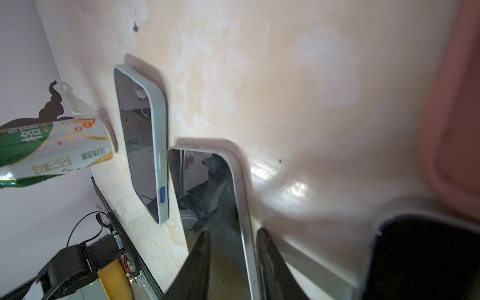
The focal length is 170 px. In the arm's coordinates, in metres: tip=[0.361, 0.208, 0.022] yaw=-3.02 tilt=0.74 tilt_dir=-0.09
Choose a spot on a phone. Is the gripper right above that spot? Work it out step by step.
Phone: at (215, 186)
Where the gripper would land: (240, 229)
Error right in the picture ≈ -0.020 m
Error up in the picture ≈ 0.019 m
Picture right, in the arm's axes = (cos(yaw), sin(yaw)) = (cos(-3.02), sin(-3.02)) = (-0.993, -0.121)
Picture up, in the arm's axes = (-sin(yaw), cos(yaw)) = (0.121, -0.993)
Move = error right × picture right + error up × picture up = -0.020 × (-0.993, -0.121) + 0.019 × (0.121, -0.993) = (0.022, -0.016) m
New position = tip + move = (0.361, 0.208) + (0.022, -0.016) = (0.383, 0.192) m
Length of the move = √(0.022² + (-0.016)²) = 0.027 m
Lined up (within 0.02 m)? 0.027 ≥ 0.02, so no
